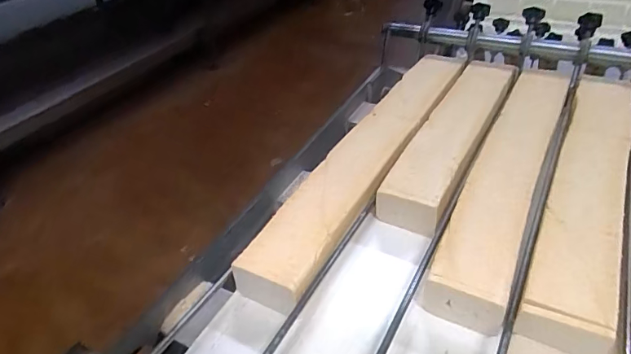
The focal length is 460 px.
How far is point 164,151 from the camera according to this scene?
2.455 metres

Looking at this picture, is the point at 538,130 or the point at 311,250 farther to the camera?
the point at 538,130

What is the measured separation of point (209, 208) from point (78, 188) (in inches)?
30.29

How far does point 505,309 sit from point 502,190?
0.160 m

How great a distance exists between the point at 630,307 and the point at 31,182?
2.692 meters

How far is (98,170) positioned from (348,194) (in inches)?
88.27

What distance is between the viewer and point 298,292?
1.498 ft

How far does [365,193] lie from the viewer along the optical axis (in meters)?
0.544

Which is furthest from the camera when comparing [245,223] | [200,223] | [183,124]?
[183,124]

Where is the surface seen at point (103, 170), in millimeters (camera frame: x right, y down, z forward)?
(-1136, -35, 2436)

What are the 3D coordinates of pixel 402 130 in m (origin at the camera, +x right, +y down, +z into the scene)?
(0.121, -0.065, 0.637)

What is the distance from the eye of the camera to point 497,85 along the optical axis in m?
0.699

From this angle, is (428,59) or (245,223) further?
(428,59)

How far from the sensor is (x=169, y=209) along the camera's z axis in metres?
2.230

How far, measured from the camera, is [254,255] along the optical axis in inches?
18.91

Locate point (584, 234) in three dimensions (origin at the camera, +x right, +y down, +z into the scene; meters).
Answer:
(0.276, 0.059, 0.470)

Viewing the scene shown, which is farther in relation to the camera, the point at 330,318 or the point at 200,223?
the point at 200,223

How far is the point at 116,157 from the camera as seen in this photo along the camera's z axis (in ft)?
8.137

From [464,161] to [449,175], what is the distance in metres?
0.037

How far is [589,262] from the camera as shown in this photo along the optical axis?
44.5 centimetres

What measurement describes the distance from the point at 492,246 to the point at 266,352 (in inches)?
9.63

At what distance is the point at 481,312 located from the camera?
1.428 feet

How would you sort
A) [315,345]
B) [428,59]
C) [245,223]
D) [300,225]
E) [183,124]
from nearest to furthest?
[315,345] < [300,225] < [245,223] < [428,59] < [183,124]
